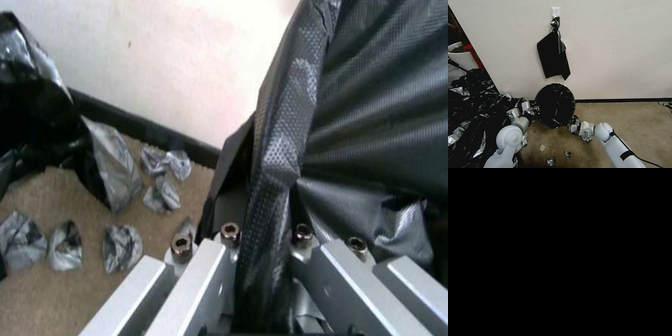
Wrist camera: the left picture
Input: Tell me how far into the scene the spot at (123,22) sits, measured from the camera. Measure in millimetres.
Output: 374 mm
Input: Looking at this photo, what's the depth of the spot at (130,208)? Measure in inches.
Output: 17.9 in
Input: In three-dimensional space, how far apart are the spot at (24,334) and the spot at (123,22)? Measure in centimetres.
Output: 35.2 cm
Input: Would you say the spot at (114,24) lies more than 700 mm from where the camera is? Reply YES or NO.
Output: NO
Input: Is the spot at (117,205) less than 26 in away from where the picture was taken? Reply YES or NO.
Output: YES
